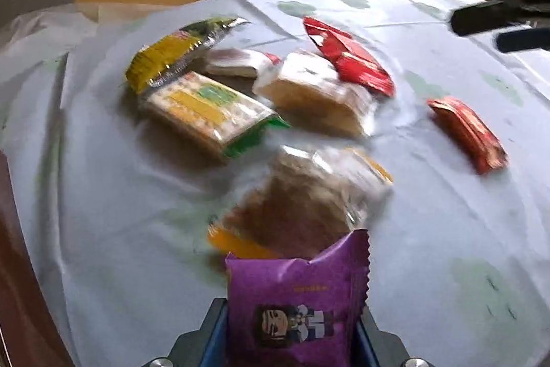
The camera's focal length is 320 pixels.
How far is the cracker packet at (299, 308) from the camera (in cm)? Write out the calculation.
Physical size ≈ 4.3 cm
Opposite edges: (228, 306), (361, 311)
Size in the image = √((361 − 228)² + (311 − 306)²) = 133 px
Distance = focal length × physical size / size in the image = 320 × 4.3 / 133 = 10.3 cm
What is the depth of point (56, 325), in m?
0.127
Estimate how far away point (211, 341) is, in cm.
8.5
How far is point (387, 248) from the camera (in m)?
0.159
